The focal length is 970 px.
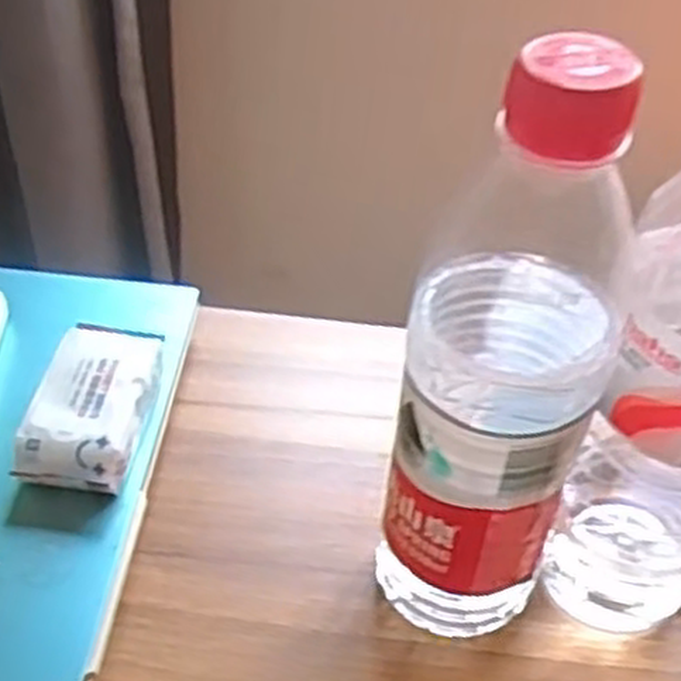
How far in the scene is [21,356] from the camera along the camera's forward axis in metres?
0.47

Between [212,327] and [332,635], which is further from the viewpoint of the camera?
[212,327]

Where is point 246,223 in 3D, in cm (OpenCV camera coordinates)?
(-14.2, -16.9, 146.3)

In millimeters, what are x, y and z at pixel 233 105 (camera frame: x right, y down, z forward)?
(-148, -314, 1358)

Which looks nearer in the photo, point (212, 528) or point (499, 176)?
point (499, 176)

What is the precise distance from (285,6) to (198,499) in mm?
1025

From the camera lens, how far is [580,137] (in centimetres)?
25.1

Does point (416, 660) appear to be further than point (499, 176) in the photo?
Yes

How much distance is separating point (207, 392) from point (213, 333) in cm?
4.3

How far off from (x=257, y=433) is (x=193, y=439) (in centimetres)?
3.1

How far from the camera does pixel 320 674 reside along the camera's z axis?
36.6 cm

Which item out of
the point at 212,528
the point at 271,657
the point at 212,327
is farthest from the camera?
the point at 212,327

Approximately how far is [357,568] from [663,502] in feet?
0.42

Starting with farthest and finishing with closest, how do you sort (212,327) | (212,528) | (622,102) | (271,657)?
(212,327), (212,528), (271,657), (622,102)

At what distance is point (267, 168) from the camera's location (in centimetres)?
143.3

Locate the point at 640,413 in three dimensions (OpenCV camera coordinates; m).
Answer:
(0.094, 0.024, 0.314)

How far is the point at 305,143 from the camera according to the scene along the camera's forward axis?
56.41 inches

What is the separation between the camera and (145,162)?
1.19m

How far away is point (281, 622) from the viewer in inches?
15.09

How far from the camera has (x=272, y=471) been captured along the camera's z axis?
0.45 metres

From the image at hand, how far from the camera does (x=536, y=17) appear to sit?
1.41 m

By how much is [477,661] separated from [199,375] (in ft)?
0.65

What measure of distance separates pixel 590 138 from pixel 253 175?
1.21 metres
